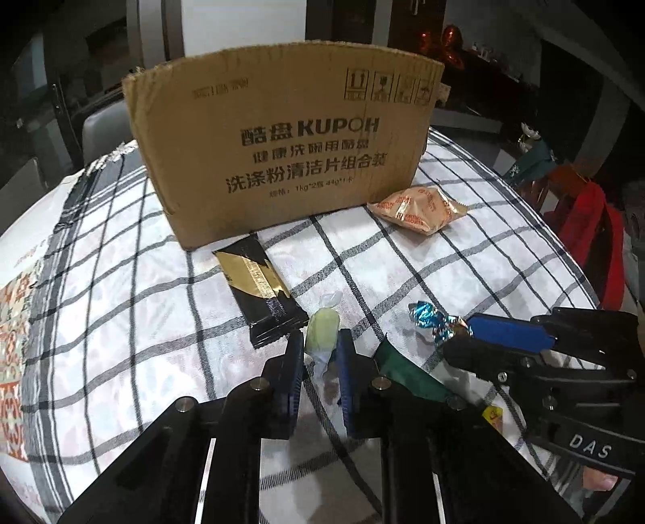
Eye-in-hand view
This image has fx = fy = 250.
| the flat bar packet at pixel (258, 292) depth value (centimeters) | 16.4 |
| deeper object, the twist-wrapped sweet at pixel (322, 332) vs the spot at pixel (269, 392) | twist-wrapped sweet at pixel (322, 332) |
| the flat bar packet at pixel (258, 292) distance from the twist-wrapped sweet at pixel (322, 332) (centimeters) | 6.4 |
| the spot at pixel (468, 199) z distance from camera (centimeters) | 26.7 |
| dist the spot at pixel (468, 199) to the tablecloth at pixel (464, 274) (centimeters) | 13.4 |
